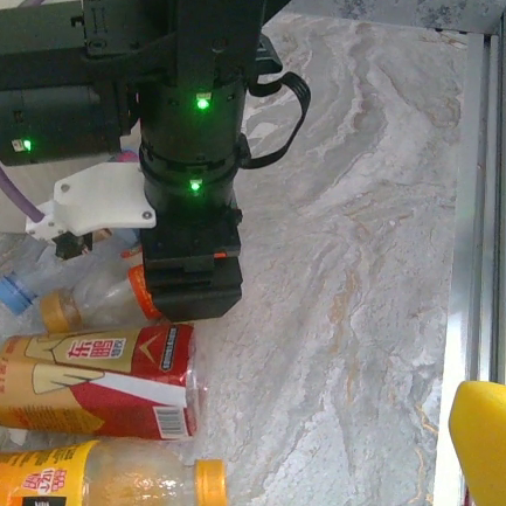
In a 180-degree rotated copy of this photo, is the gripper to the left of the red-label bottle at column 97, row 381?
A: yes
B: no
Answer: A
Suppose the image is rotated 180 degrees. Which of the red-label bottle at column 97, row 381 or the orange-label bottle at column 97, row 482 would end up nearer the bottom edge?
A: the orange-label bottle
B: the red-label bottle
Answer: B
